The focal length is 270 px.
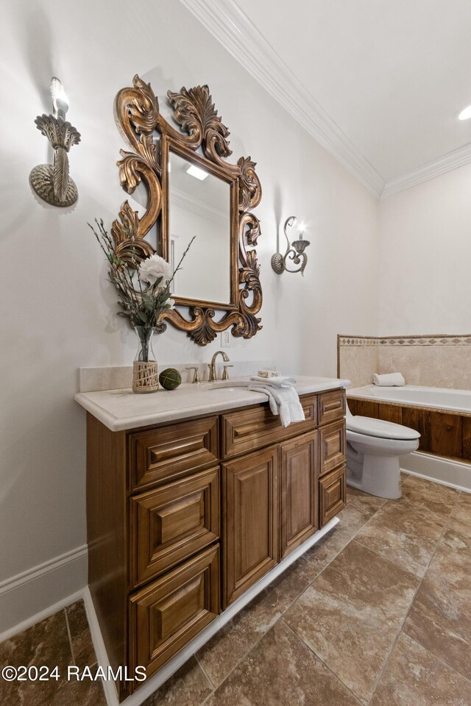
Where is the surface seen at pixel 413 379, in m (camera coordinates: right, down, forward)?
(2.01, 0.29, 3.02)

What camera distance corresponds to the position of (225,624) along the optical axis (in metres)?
1.03

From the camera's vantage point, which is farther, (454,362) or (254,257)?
(454,362)

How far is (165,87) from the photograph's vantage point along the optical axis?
55.1 inches

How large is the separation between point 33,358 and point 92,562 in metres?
0.87

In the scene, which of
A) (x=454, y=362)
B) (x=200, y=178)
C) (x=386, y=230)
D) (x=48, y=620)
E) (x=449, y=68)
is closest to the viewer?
(x=48, y=620)

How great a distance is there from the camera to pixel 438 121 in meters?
2.37

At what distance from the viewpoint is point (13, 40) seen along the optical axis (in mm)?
1012

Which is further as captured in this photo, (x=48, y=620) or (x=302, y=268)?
(x=302, y=268)

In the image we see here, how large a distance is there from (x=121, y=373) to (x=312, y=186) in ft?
7.31

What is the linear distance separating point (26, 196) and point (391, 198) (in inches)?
145

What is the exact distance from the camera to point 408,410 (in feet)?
7.71

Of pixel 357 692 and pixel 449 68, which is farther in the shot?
pixel 449 68

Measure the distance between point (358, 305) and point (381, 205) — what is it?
1.42 m

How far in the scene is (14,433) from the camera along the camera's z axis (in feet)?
3.40

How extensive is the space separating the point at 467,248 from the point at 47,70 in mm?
3508

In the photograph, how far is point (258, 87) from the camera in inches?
73.7

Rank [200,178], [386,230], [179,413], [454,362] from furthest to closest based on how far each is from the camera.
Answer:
1. [386,230]
2. [454,362]
3. [200,178]
4. [179,413]

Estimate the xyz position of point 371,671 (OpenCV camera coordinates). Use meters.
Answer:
(0.45, 1.05, 0.88)

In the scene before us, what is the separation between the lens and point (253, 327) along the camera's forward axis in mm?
1813

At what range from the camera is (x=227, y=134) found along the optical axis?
5.38 feet

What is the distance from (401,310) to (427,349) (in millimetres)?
528

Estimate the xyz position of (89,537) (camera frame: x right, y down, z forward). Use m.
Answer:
(-0.63, 0.80, 1.15)
